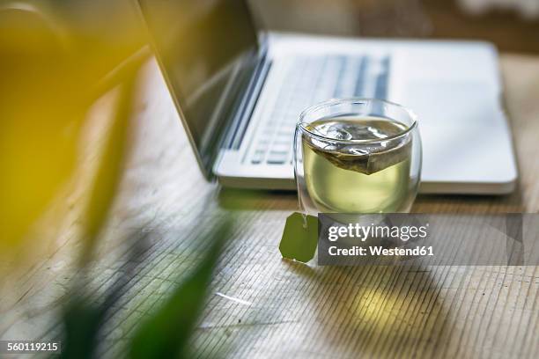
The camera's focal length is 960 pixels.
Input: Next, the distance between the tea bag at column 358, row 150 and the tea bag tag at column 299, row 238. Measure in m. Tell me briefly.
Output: Best guess: 0.082 meters.
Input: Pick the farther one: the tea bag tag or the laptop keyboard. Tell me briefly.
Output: The laptop keyboard is deeper.
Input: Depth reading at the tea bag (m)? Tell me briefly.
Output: Roughly 0.615 meters.
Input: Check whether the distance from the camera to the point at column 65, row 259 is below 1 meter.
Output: Yes.
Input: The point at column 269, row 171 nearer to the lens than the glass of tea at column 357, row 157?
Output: No.
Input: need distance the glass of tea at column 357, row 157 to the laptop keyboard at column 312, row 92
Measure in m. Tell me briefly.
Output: The distance is about 0.263 meters.
